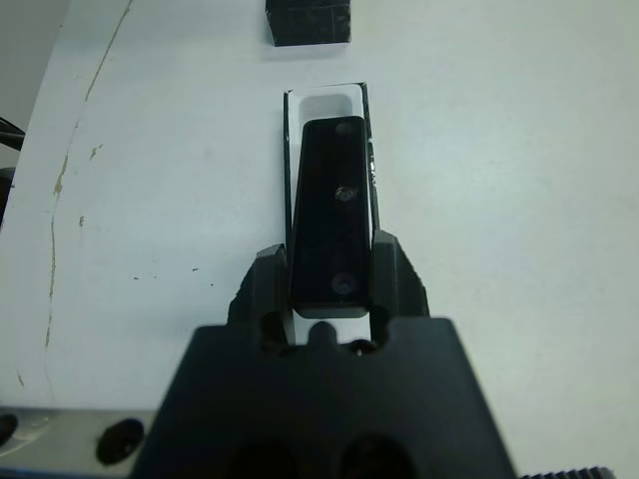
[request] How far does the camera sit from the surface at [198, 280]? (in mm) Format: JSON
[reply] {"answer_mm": 175}
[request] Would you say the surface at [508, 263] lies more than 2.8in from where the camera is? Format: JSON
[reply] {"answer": true}
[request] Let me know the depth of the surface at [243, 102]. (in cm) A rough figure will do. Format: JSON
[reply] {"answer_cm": 20}
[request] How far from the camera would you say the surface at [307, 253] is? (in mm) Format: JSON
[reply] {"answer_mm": 106}
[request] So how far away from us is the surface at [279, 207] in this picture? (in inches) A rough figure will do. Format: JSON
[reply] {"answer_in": 7}
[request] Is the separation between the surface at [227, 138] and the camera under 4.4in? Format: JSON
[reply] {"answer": false}
